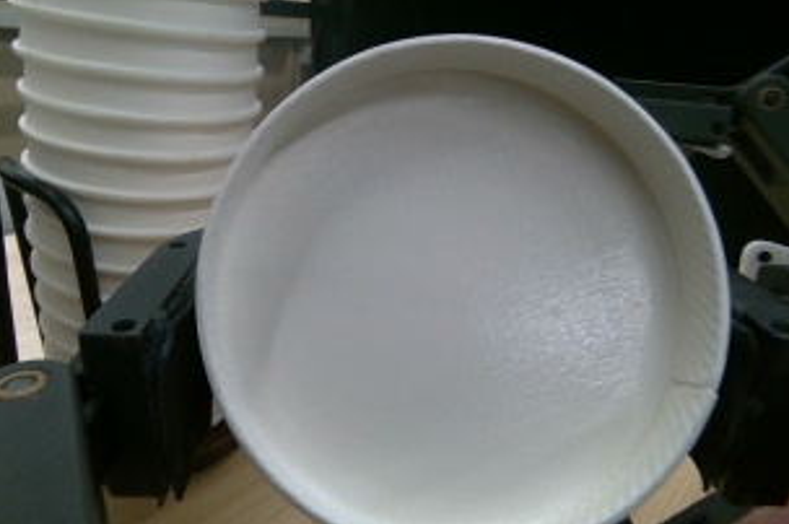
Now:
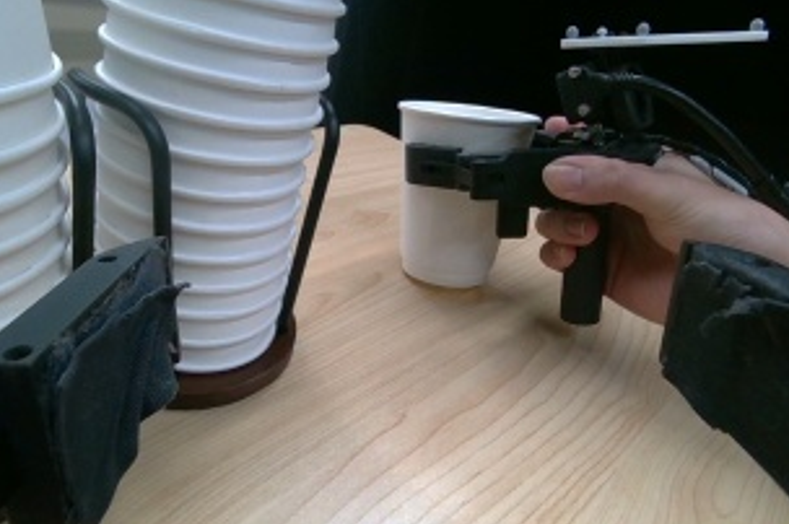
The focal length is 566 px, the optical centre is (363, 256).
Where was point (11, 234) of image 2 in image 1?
out of view
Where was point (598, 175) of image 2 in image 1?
hidden
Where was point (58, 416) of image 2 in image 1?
on the gripper
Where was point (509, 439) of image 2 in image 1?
hidden
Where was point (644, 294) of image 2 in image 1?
hidden
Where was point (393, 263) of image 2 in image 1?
hidden
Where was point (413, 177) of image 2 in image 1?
hidden
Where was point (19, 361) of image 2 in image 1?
on the gripper
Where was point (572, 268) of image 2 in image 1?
hidden
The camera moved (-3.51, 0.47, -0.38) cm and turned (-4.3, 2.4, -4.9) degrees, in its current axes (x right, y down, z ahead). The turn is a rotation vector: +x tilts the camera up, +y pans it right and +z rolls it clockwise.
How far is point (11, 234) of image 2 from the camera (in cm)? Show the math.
Same point in image 1: out of view, so can't triangulate
Depth by eye: about 15.5 cm
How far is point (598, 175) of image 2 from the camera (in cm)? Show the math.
Same point in image 1: hidden, so can't triangulate
Depth by eye: about 26.7 cm
